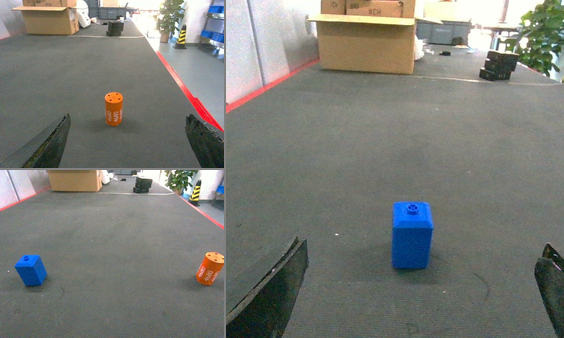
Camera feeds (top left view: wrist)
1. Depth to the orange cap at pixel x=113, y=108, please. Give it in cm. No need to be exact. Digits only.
34
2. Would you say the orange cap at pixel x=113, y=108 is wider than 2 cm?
Yes
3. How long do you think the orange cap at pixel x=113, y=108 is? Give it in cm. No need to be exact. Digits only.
9
